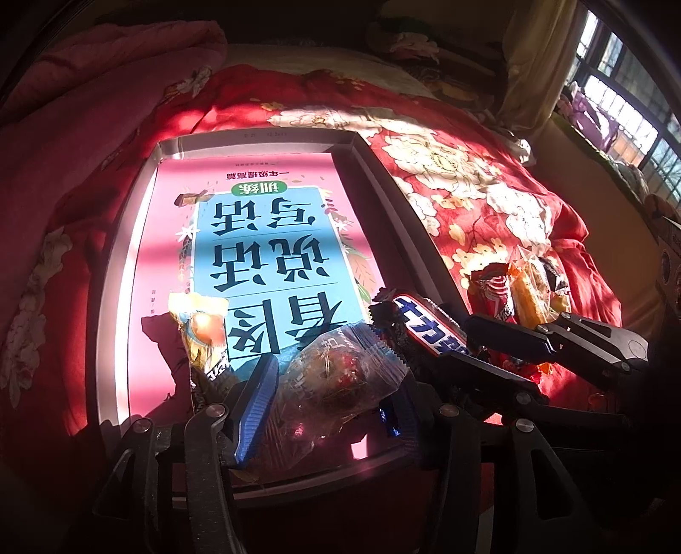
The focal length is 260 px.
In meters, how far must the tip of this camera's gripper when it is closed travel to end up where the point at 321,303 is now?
0.053

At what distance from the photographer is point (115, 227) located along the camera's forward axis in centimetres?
15.6

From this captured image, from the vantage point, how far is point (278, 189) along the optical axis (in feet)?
0.733

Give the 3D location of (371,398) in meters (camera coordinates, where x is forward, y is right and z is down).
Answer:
(0.104, 0.015, 0.045)

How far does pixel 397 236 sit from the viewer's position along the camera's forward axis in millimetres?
218

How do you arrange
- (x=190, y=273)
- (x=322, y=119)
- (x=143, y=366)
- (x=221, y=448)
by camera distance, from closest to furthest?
(x=221, y=448), (x=143, y=366), (x=190, y=273), (x=322, y=119)

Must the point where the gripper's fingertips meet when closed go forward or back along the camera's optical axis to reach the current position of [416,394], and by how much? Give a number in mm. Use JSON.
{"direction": "back", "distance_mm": 43}

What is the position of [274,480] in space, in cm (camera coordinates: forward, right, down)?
(11.1, -3.2, 9.9)

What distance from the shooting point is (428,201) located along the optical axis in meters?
0.256

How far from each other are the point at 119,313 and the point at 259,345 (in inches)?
3.81

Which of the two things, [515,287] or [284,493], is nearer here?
[284,493]

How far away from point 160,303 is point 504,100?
200.8cm

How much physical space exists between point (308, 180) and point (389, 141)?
0.167 metres

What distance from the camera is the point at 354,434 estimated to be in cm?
13.4

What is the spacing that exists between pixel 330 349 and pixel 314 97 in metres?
0.470

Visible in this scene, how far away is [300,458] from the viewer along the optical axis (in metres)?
0.113

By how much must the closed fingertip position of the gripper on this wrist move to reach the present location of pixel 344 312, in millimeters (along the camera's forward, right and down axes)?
(44, 7, -22)

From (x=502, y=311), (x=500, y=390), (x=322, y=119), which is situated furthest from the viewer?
(x=322, y=119)

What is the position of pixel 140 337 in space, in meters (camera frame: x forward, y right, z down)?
(0.132, -0.124, 0.029)

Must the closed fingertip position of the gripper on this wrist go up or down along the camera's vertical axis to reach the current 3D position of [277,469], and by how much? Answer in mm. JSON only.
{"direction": "down", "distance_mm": 54}

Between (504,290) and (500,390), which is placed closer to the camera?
(500,390)

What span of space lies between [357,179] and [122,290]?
9.15 inches

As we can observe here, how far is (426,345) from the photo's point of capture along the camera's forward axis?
0.418 ft

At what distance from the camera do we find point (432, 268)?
7.35 inches

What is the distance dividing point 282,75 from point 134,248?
1.813 ft

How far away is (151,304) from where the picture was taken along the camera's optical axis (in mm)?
145

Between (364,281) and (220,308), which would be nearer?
(220,308)
